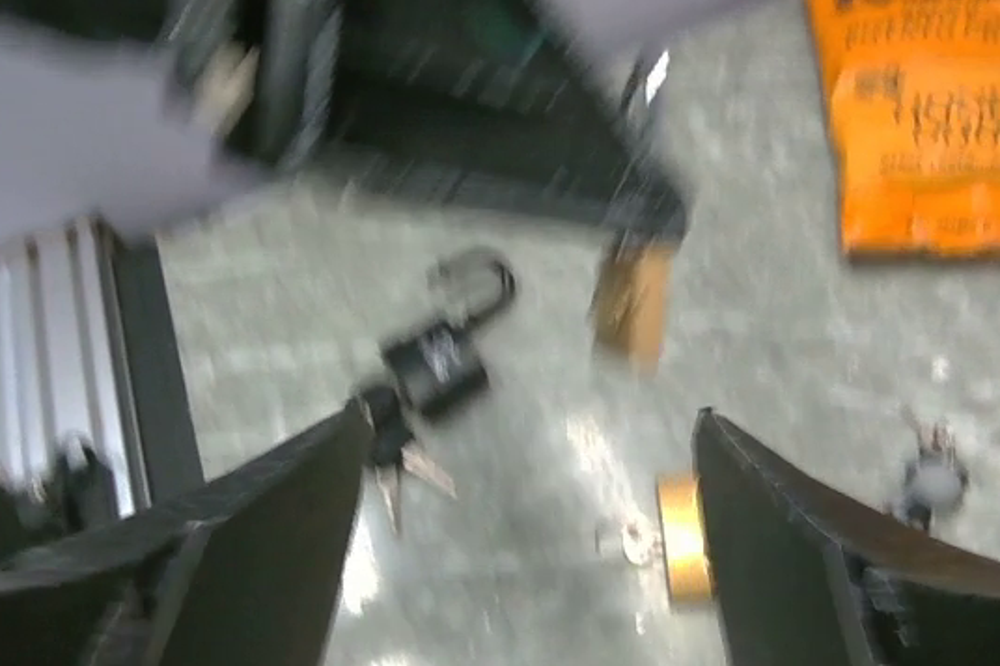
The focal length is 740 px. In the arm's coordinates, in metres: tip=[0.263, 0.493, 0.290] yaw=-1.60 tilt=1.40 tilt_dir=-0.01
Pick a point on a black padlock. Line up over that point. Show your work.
Black padlock: pixel (437, 366)
Going straight down, the gripper lands at: (594, 634)
Error right in the picture ~ -0.088 m
Error up in the picture ~ 0.145 m
Picture right, in the arm's axes = (cos(yaw), sin(yaw)) = (cos(-1.60), sin(-1.60)) = (-0.029, -1.000)
Picture up, in the arm's axes = (-sin(yaw), cos(yaw)) = (1.000, -0.029)
Move = error right * picture right + error up * picture up = -0.088 * (-0.029, -1.000) + 0.145 * (1.000, -0.029) = (0.148, 0.084) m
New position = tip + move = (0.263, 0.493) + (0.148, 0.084) = (0.411, 0.577) m
Distance to move = sqrt(0.148**2 + 0.084**2) = 0.170 m
Lined up before moving (within 0.02 m)? 0.170 >= 0.02, so no
